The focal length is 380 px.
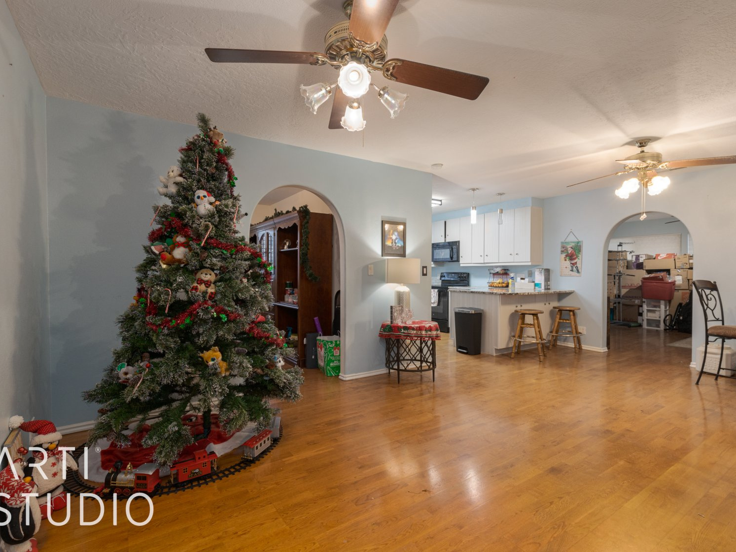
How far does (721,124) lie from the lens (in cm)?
323

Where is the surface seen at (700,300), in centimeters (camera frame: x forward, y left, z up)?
(434, -388, -29)

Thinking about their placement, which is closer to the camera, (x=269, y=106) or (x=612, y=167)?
(x=269, y=106)

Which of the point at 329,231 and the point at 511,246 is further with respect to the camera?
the point at 511,246

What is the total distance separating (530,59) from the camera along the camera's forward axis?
2.29 meters

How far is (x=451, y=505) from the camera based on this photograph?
6.37 ft

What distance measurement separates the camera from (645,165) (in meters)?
3.74

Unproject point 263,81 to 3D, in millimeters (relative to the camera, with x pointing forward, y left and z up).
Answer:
(2551, 707, 1317)

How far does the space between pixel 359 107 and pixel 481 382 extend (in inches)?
128

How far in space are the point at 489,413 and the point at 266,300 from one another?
2.11 meters

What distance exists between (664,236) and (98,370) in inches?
431

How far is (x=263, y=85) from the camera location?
8.52 feet

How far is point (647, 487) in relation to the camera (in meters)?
2.10

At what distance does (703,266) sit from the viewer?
465 centimetres

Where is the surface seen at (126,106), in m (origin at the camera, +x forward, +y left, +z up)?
(2.91, 1.86, 1.31)

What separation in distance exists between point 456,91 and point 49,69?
2.55 m

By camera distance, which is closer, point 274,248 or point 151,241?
point 151,241

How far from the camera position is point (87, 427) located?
290 centimetres

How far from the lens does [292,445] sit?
264cm

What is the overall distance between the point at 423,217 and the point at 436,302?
10.9 feet

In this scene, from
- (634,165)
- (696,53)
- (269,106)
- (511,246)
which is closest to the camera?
(696,53)

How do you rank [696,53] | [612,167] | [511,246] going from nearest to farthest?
1. [696,53]
2. [612,167]
3. [511,246]

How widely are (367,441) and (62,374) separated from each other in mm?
2300
